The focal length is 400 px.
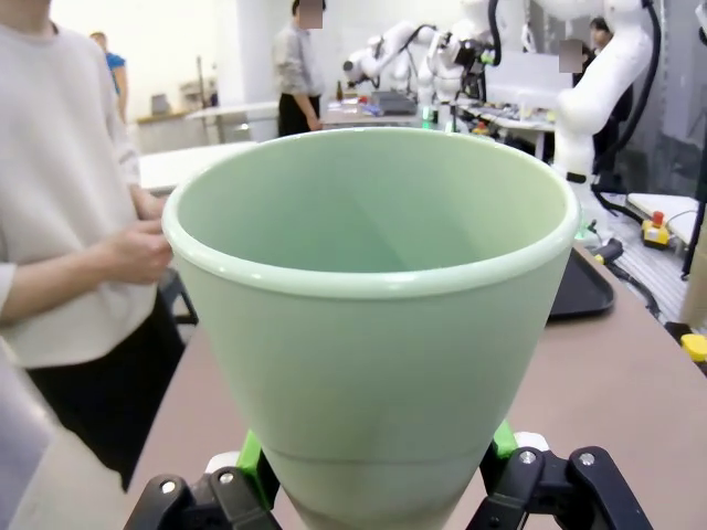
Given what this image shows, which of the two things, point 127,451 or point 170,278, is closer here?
point 127,451

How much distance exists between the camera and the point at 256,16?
11.918 ft

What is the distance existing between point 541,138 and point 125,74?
10.556 feet

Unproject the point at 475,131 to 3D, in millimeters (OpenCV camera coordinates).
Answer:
(750, -854, 2285)

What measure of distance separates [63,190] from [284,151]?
1.599 feet

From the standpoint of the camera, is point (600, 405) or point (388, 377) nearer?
point (388, 377)

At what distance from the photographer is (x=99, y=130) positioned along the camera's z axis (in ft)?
1.624

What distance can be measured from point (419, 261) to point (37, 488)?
1736 millimetres

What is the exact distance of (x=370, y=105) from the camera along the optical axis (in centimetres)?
231.0

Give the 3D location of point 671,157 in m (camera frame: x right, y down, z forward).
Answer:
(2.910, -1.046, 2.744)

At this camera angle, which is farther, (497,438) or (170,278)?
(170,278)

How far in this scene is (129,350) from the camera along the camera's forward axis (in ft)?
1.861

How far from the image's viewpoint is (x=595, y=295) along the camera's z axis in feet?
1.590

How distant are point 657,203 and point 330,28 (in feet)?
14.819

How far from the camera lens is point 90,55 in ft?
1.494

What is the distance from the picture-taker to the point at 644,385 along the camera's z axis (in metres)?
0.336

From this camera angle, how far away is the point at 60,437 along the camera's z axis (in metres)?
1.260

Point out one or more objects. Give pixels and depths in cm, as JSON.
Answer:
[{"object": "cup", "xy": [375, 309], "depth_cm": 5.4}]
